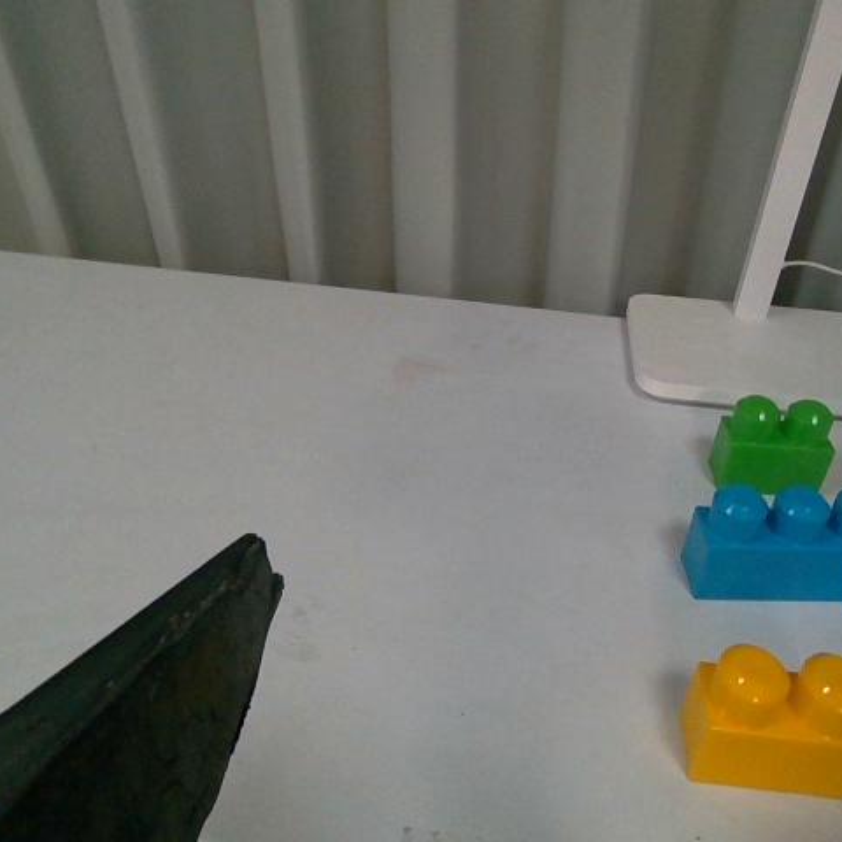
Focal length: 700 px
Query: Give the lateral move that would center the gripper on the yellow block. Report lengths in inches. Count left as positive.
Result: -3.8
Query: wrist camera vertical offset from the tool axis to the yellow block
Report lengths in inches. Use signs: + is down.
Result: 6.1
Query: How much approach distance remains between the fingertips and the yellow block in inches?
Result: 3.5
